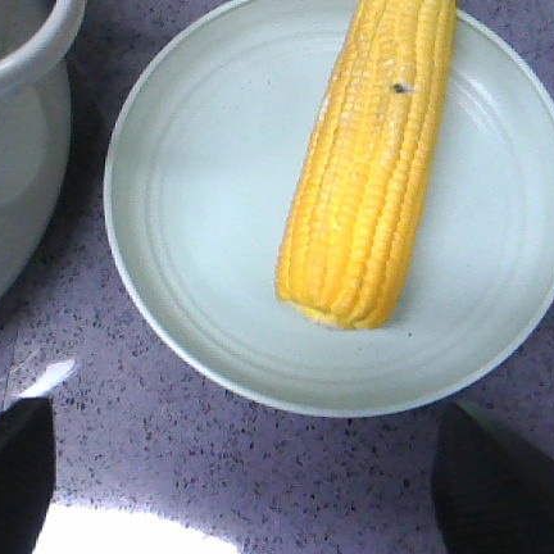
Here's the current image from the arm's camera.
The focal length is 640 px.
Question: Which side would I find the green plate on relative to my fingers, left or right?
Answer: Left

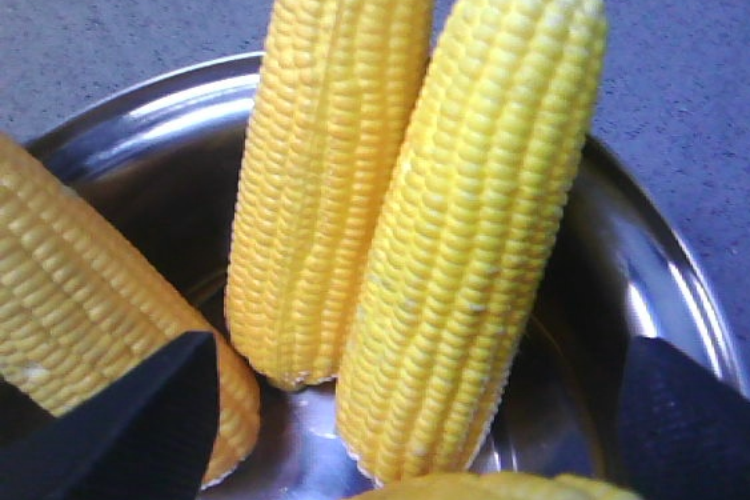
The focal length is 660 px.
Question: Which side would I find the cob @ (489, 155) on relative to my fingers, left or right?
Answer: Right

